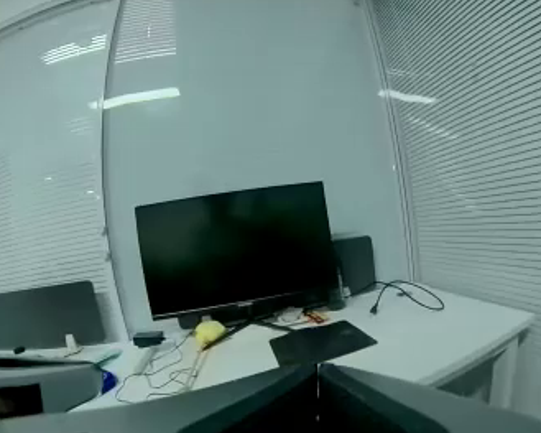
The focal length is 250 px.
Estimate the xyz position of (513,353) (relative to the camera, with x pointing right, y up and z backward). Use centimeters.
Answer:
(67.2, -37.6, -42.0)

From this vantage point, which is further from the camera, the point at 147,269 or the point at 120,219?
the point at 120,219

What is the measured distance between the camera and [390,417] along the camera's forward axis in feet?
0.17

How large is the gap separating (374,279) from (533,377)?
689 millimetres

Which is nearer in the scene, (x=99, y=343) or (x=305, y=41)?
(x=99, y=343)

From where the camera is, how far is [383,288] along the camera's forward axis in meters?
0.95

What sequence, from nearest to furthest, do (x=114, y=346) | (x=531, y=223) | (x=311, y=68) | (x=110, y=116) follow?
1. (x=531, y=223)
2. (x=114, y=346)
3. (x=110, y=116)
4. (x=311, y=68)

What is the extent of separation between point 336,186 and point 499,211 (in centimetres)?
61.9

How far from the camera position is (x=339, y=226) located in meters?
0.99

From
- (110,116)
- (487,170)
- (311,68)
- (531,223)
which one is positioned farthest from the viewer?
(311,68)

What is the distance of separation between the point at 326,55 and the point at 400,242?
3.109 ft

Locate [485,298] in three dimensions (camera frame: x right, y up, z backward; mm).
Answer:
(724, -268, -611)

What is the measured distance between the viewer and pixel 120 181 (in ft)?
2.99

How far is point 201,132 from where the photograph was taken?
37.70 inches

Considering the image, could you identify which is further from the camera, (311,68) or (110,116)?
(311,68)

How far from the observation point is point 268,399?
71 millimetres

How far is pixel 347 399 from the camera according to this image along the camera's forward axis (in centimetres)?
7.2

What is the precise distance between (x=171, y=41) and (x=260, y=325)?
3.936 feet

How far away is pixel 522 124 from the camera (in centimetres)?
46.5

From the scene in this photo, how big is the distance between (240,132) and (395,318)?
0.87m

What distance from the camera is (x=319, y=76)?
1043 millimetres

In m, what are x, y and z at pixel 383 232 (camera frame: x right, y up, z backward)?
(0.498, -0.066, -1.015)

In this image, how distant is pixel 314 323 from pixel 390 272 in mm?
482
